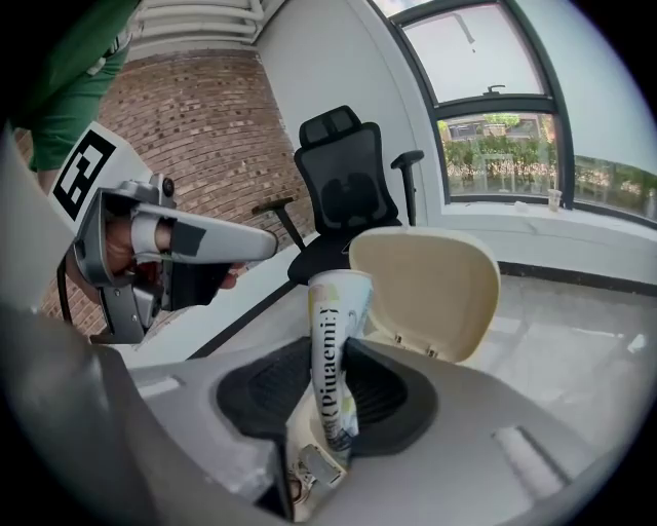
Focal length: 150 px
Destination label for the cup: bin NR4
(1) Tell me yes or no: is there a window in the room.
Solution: Yes, there is a dark-framed window on the right.
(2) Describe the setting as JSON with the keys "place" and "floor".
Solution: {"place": "indoor room", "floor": "shiny, light grey"}
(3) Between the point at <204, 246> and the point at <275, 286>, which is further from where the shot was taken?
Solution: The point at <275, 286>, I'd say.
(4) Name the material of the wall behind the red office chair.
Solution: The office chair is black, not red; the wall directly behind it is plain white.
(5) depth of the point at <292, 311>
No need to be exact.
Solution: 44 inches, roughly.
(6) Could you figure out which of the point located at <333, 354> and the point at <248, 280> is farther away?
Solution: It's the point at <248, 280>.
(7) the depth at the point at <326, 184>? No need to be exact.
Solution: Depth: 32 inches.
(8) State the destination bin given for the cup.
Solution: The cup should go to bin NR4.
